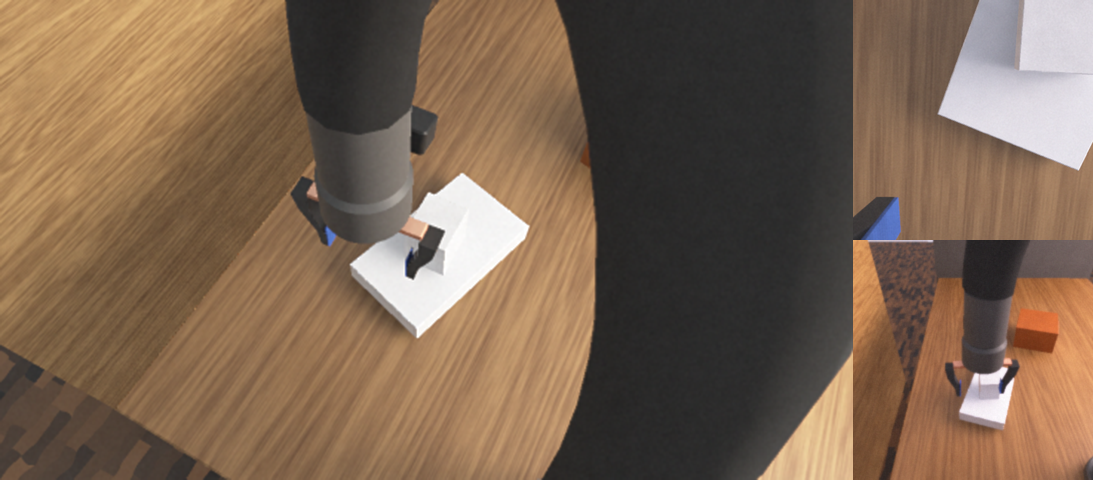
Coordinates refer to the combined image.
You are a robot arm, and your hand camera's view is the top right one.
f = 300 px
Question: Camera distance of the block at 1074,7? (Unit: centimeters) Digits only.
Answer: 12.6

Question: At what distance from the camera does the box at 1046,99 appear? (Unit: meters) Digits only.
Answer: 0.188

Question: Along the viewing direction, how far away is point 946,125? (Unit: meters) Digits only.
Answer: 0.227

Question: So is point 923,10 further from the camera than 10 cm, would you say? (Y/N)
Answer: Y

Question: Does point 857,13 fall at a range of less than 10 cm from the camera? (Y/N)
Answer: N

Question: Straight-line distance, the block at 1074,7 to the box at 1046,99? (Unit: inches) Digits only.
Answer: 2.8

